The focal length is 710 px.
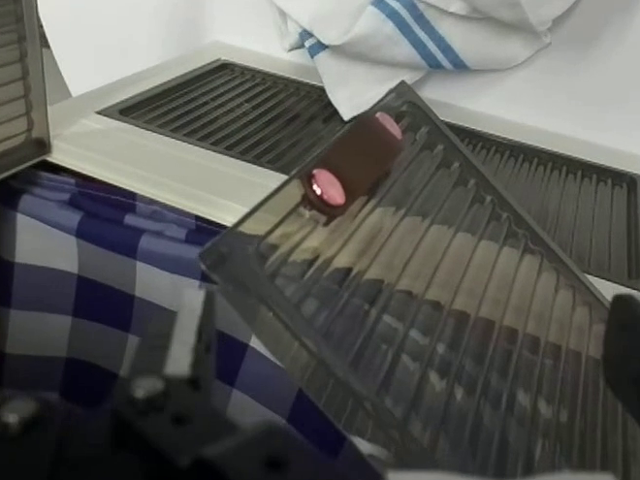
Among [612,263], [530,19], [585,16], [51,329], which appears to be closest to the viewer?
[612,263]

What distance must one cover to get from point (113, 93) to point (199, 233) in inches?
7.07

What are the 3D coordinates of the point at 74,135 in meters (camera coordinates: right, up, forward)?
(-0.169, 0.072, 0.478)

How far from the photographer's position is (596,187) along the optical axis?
0.565 m

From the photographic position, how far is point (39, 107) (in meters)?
0.449

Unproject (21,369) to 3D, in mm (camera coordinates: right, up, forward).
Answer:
(-228, -99, 530)

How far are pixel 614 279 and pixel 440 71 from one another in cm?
29.4

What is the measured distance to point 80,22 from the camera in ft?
2.606

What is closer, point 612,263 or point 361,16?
point 612,263

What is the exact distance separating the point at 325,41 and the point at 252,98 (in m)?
0.082

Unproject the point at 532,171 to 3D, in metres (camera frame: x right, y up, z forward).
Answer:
(0.167, 0.054, 0.574)

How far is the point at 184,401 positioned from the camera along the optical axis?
0.370 feet

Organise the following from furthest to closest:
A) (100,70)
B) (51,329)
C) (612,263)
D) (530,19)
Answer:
(100,70)
(530,19)
(51,329)
(612,263)

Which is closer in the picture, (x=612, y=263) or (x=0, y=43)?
(x=0, y=43)

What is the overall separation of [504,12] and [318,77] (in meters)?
0.189

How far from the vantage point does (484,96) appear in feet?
2.175

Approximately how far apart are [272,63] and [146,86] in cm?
15.2

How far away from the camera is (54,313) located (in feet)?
1.644

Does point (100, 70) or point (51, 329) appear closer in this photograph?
point (51, 329)

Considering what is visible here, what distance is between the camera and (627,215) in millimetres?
529

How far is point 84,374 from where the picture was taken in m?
0.527

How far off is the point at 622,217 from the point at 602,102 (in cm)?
15.3

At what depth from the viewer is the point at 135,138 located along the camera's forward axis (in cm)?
49.0
